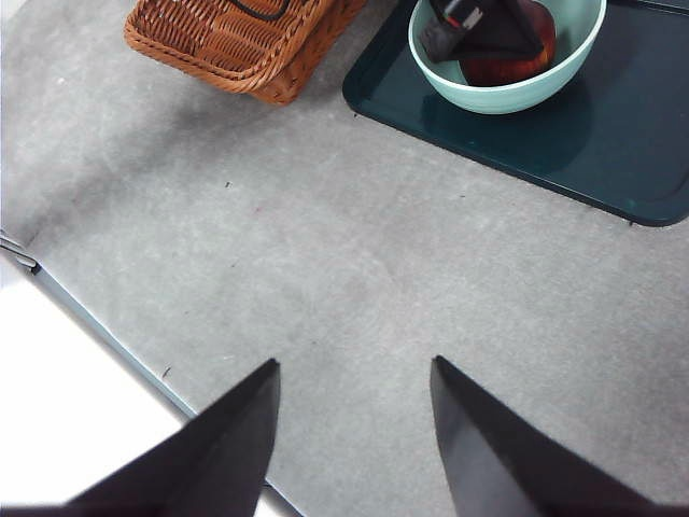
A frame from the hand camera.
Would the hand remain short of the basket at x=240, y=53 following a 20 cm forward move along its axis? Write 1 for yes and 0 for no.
1
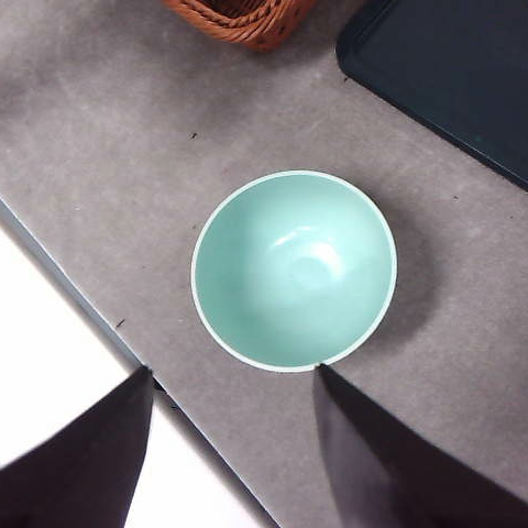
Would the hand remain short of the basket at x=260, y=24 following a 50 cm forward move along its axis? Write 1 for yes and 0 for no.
0
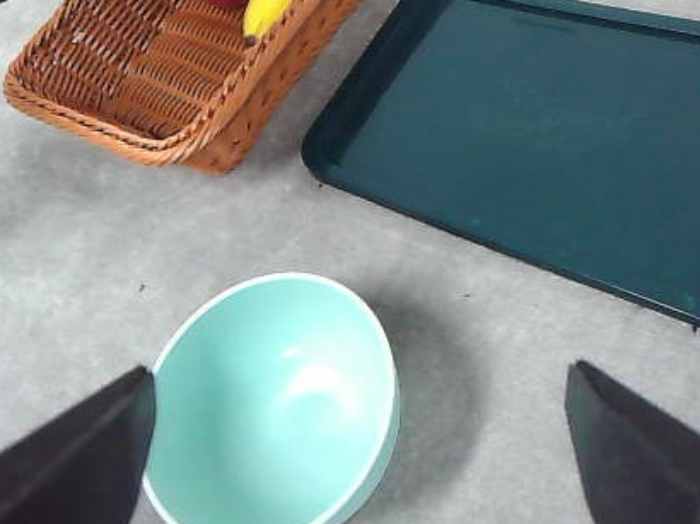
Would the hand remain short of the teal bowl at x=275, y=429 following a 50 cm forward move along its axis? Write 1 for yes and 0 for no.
0
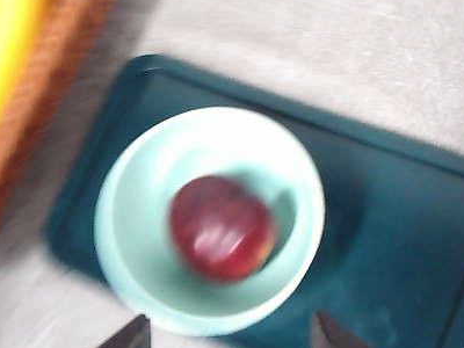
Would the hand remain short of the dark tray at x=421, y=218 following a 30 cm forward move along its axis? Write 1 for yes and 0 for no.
0
